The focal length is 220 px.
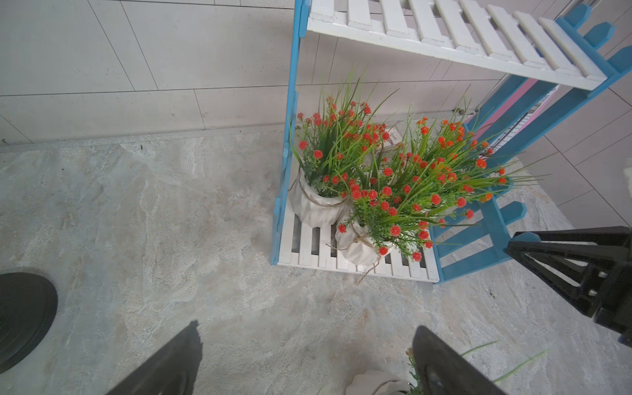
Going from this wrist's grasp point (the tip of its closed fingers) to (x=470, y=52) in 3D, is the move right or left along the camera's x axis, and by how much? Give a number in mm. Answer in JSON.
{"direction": "right", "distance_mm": 132}

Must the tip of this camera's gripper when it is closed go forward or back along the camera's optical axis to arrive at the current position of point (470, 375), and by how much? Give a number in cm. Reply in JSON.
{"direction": "back", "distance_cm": 3.0}

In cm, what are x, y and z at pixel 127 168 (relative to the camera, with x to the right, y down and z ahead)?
(-32.2, -6.0, 39.3)

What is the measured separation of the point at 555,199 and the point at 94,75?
3.262 ft

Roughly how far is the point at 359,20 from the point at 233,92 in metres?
0.341

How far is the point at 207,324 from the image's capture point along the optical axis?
30.3 cm

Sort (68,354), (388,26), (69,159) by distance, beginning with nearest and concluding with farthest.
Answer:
1. (388,26)
2. (68,354)
3. (69,159)

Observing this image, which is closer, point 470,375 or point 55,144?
point 470,375

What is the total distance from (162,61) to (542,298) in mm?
763

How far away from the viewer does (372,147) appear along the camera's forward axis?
0.815ft

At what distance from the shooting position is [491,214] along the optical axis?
28.5cm

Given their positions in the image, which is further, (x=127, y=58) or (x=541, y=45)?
(x=127, y=58)

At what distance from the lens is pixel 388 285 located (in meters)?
0.363

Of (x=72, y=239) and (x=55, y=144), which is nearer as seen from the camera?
(x=72, y=239)

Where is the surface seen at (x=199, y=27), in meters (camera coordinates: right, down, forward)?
(-0.169, -0.259, 0.345)

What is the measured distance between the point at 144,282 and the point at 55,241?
14.7 cm

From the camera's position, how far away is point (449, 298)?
369 mm

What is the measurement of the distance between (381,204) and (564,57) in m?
0.193

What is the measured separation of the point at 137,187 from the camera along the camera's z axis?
1.242 ft

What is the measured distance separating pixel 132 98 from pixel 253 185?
26.3 cm

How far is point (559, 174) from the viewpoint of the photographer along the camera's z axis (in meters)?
0.546

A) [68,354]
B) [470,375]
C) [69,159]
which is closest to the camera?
[470,375]

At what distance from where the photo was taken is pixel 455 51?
0.178 meters

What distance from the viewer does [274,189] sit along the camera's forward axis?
41.6cm

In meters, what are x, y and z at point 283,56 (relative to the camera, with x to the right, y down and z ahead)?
(-0.047, -0.256, 0.409)

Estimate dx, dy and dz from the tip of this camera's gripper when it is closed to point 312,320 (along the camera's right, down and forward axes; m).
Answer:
(0.006, 0.109, 0.229)

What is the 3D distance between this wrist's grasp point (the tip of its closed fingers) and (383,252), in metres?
0.243
